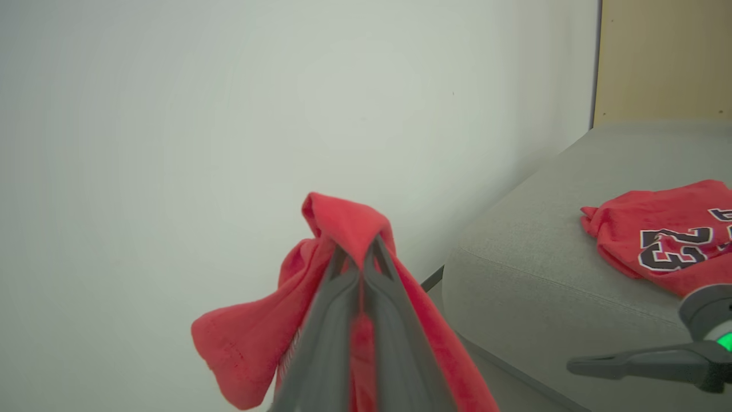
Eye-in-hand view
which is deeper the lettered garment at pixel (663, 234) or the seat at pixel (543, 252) seat
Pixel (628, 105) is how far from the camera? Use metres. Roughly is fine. 1.31
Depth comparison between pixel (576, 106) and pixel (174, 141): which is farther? pixel (576, 106)
